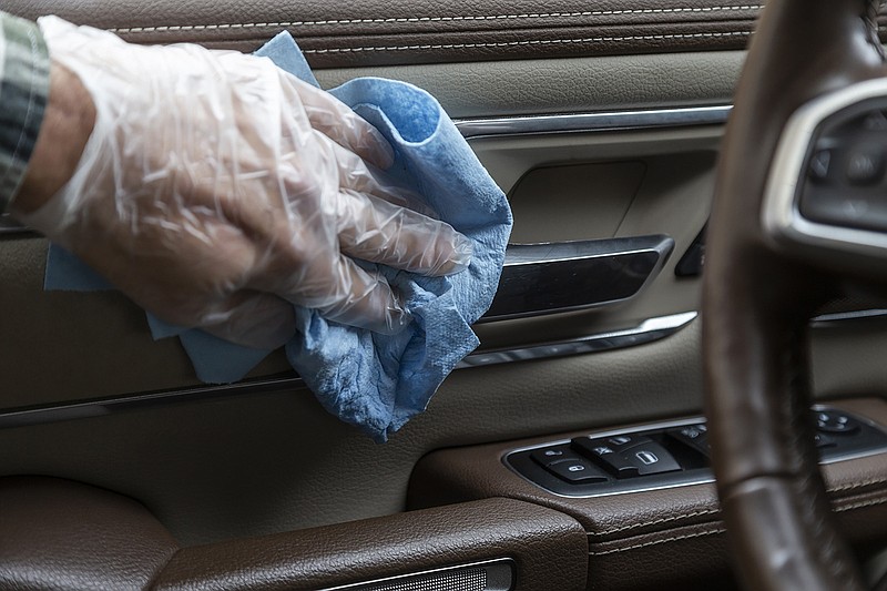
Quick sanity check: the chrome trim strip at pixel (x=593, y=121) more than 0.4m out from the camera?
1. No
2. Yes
2
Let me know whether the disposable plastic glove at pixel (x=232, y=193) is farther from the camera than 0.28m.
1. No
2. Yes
2
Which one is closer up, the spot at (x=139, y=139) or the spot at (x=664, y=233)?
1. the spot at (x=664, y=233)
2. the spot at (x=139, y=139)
2
